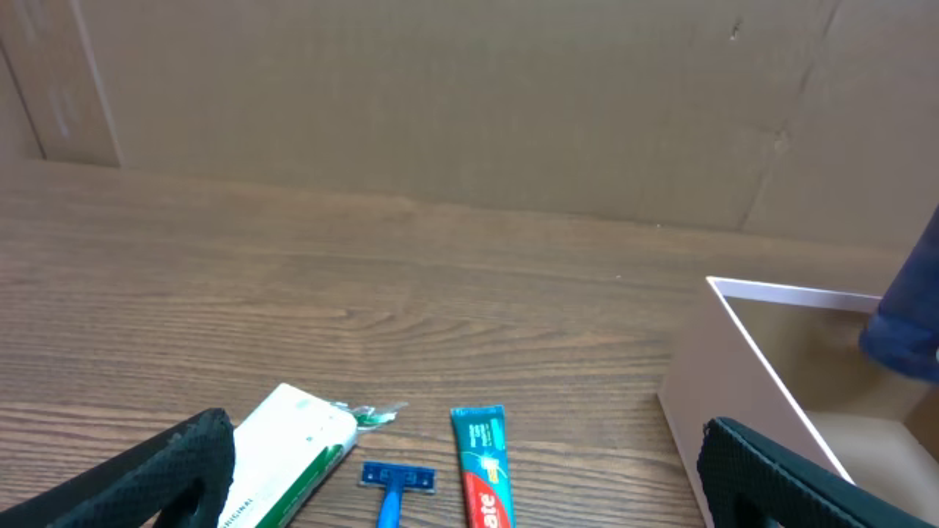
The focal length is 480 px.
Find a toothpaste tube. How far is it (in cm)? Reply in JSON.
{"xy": [477, 423], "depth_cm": 29.9}
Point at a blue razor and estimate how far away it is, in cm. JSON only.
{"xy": [396, 477], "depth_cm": 26.0}
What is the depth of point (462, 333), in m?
0.39
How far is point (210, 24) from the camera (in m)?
0.51
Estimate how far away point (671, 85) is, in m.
0.54
